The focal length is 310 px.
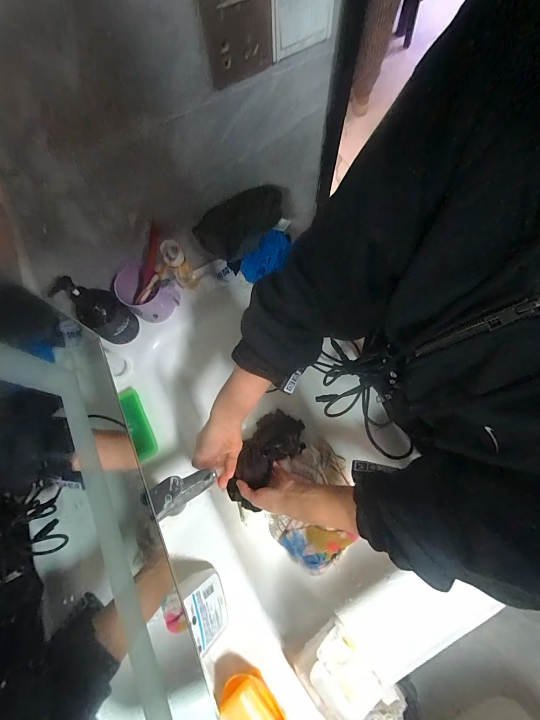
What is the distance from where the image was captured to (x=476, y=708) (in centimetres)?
109.3

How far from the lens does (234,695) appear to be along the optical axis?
444mm

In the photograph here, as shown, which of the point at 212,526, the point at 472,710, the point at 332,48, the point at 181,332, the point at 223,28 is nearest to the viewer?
the point at 223,28

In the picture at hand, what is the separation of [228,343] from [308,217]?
336 mm

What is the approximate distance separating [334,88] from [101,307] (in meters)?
0.516

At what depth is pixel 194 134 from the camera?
44.8 cm

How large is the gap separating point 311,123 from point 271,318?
0.360 meters

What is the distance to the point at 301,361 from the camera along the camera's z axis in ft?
1.435

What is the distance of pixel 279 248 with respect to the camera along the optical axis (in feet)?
1.993

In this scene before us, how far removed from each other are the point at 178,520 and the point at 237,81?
0.668 meters

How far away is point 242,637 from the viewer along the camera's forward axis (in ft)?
1.700

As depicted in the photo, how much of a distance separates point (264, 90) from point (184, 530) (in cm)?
69.6

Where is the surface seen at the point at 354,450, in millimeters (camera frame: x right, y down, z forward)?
(175, 186, 645)

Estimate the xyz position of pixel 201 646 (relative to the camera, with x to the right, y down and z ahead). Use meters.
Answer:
(-0.093, 0.391, 0.428)

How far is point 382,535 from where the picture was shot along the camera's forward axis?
38.0 centimetres

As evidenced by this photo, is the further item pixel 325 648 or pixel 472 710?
pixel 472 710

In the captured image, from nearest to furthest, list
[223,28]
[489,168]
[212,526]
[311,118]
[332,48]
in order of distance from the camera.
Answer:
[489,168] < [223,28] < [332,48] < [311,118] < [212,526]

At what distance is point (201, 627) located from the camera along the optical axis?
43.7 centimetres

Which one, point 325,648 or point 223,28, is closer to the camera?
point 223,28

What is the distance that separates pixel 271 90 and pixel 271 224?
198 mm

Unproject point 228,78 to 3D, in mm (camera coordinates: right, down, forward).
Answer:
(-53, -358, 398)

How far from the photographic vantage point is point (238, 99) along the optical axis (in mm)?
430

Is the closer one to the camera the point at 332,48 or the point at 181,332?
the point at 332,48
